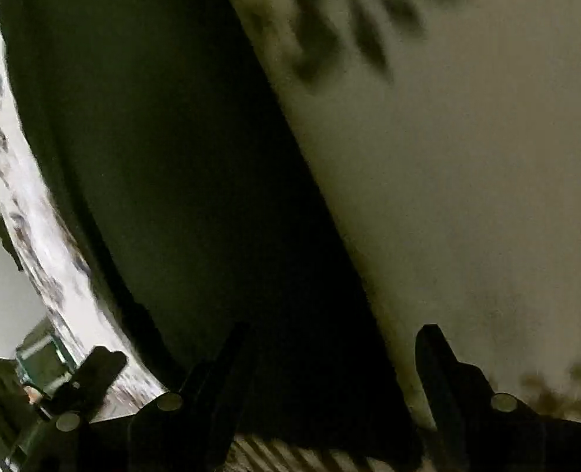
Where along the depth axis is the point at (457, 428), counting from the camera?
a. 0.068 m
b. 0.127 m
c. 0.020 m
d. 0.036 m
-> a.
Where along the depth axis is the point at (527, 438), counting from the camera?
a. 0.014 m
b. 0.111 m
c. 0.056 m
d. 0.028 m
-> c.
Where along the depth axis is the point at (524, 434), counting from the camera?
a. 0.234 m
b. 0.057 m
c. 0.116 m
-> b.
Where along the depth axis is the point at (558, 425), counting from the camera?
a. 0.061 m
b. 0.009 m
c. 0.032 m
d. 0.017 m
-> a.
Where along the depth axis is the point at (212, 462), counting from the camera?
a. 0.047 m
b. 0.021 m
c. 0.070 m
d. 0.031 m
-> c.
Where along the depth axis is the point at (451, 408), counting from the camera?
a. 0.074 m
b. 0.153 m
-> a.
